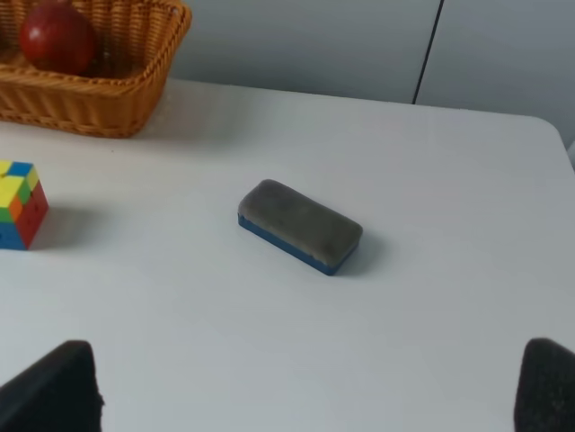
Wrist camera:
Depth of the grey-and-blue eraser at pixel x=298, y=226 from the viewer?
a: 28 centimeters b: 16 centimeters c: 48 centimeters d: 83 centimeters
c
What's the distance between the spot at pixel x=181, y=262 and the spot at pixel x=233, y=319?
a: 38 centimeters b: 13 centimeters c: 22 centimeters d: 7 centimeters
d
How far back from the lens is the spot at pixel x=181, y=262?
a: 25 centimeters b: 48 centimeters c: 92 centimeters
b
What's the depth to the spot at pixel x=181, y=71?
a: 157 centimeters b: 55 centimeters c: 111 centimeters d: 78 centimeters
d
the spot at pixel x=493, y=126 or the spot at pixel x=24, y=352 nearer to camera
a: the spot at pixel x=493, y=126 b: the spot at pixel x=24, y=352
b
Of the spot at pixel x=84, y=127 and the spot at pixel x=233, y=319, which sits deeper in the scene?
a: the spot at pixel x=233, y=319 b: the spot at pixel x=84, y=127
b
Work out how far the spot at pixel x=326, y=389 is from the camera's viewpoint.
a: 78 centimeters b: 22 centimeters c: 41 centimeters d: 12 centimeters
c
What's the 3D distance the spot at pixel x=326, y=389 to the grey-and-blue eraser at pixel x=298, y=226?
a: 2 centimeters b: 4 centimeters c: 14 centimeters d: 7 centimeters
c
